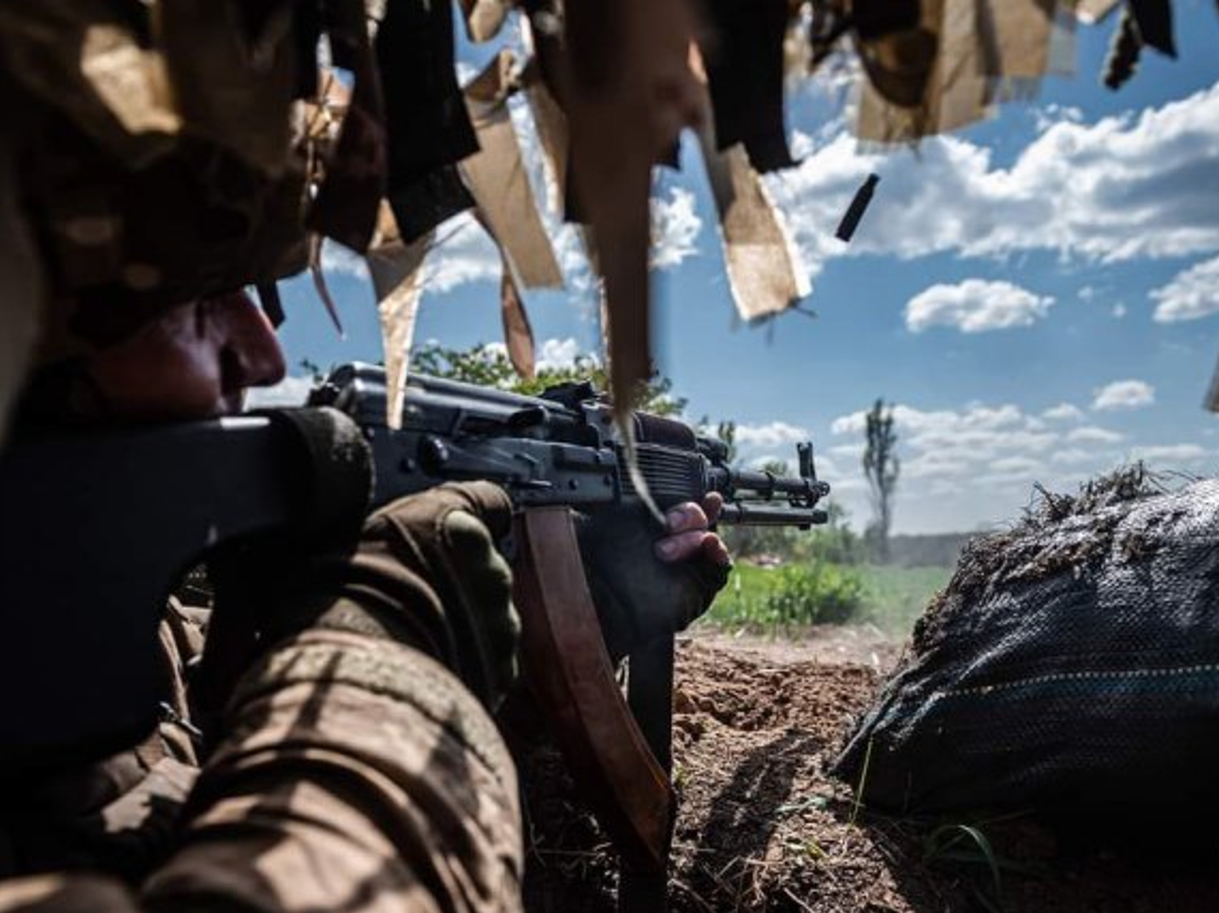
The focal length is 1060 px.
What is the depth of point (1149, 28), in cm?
54.5
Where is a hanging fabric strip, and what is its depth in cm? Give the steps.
Location: (505, 178)
Edges: (482, 71), (533, 287)
Apparent size = sqrt((533 - 482)^2 + (287 - 71)^2) = 222 px
Physical size ≈ 14.3 cm
Distance from the camera = focal length * physical size / apparent size = 1060 * 14.3 / 222 = 68.3 cm
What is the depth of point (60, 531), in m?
0.587
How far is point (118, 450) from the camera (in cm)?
62.7
